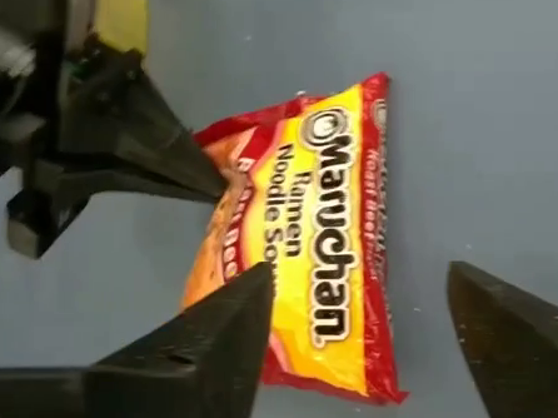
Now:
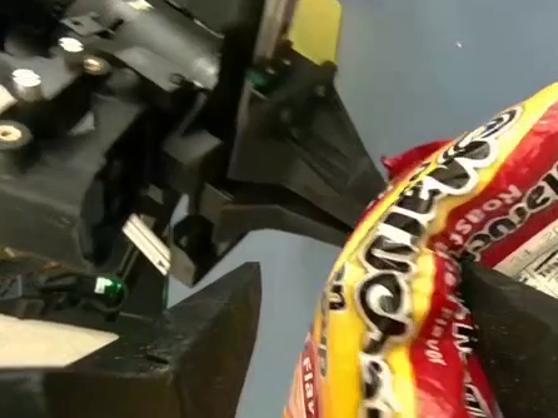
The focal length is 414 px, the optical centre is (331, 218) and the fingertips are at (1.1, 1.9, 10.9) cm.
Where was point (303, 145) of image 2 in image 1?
[123, 120]
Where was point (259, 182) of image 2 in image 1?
[90, 152]
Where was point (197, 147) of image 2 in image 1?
[23, 127]
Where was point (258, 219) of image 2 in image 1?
[95, 184]
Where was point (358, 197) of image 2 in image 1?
[176, 156]
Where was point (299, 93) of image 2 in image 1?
[112, 77]
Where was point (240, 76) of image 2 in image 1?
[57, 65]
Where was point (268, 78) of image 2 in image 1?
[83, 66]
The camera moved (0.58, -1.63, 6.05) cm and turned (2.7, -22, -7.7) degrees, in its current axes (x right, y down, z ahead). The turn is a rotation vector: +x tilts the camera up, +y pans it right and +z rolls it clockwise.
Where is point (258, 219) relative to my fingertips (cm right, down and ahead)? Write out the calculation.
In image 1: (95, 184)
Lens distortion: small
Without the rotation = (95, 184) rotated by (-2.7, 22, 7.7) degrees = (280, 189)
Parallax in y = 189 - 219 = -30 px
Pixels from centre = 189 - 218 = -29 px
Depth = (focal length × move down - pixels from centre × move ahead) / parallax = (414 × (-1.63) - (-29) × 6.05) / (-30) = (-674.82 - (-175.45)) / (-30) = -499.37 / (-30) = 16.6 cm
Right of the camera = (x - centre x) × depth / focal length = (258 - 331) × 16.6 / 414 = -2.9 cm
Down from the camera = (y - centre y) × depth / focal length = (219 - 218) × 16.6 / 414 = 0.0 cm
From the fingertips = (right, down, depth) - fingertips = (-2.9, 0.0, 16.6) - (1.1, 1.9, 10.9) = (-4.0, -1.9, 5.7) cm
Is that point where the fingertips would close? no
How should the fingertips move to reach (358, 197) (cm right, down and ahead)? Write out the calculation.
In image 1: (176, 156)
Lens distortion: small
Without the rotation = (176, 156) rotated by (-2.7, 22, 7.7) degrees = (349, 171)
Parallax in y = 171 - 197 = -26 px
Pixels from centre = 171 - 218 = -47 px
Depth = (focal length × move down - pixels from centre × move ahead) / parallax = (414 × (-1.63) - (-47) × 6.05) / (-26) = (-674.82 - (-284.35)) / (-26) = -390.47 / (-26) = 15.0 cm
Right of the camera = (x - centre x) × depth / focal length = (358 - 331) × 15.0 / 414 = 1.0 cm
Down from the camera = (y - centre y) × depth / focal length = (197 - 218) × 15.0 / 414 = -0.8 cm
From the fingertips = (right, down, depth) - fingertips = (1.0, -0.8, 15.0) - (1.1, 1.9, 10.9) = (-0.1, -2.7, 4.1) cm
Is that point where the fingertips would close? no
